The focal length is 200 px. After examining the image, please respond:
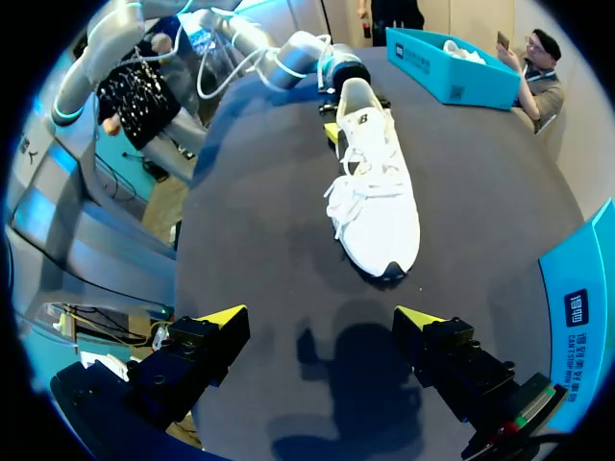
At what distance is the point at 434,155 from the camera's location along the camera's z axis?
0.981 feet

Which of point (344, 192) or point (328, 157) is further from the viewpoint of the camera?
point (328, 157)

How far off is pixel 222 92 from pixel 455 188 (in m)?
2.364

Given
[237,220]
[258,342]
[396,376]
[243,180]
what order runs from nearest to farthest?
1. [396,376]
2. [258,342]
3. [237,220]
4. [243,180]

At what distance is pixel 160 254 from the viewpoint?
53.7 cm

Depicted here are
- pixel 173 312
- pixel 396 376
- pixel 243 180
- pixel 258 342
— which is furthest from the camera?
pixel 173 312

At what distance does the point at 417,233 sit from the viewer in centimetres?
20.5

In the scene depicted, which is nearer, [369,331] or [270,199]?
[369,331]

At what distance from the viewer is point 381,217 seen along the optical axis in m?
0.202

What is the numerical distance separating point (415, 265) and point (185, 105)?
2629 millimetres

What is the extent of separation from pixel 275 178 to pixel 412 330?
322mm

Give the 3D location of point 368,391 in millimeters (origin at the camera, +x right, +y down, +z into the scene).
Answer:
(58, 190, 189)

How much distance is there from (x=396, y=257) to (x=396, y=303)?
72 millimetres

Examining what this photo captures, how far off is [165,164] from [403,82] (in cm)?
136.7

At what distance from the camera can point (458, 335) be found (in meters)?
0.064

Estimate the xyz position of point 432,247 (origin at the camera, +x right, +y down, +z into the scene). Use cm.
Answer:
(15.0, 1.5, 24.3)

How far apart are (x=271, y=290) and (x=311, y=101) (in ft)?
1.478

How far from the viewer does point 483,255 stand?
220 millimetres

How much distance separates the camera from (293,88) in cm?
48.4

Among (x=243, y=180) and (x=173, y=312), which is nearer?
(x=243, y=180)

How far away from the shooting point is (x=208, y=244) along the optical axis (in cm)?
31.7

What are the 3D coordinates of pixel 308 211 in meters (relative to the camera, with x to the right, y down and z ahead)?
(-0.019, -0.037, 0.300)

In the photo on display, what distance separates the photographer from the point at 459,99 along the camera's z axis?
330 mm
